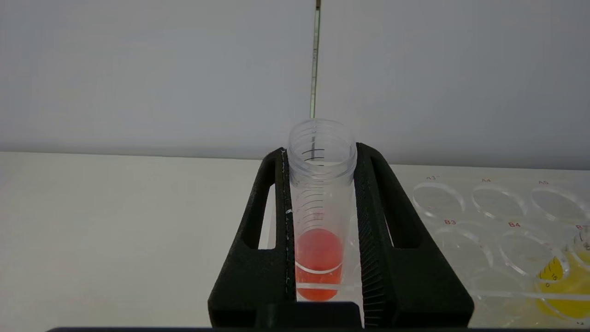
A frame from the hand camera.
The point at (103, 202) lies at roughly 267 millimetres from the camera.
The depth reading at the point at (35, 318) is 190 millimetres.
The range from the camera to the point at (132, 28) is 245 millimetres.
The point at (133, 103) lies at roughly 288 millimetres from the camera.
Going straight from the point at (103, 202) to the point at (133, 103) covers 97 millimetres.
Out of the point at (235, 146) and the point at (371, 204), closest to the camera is the point at (371, 204).
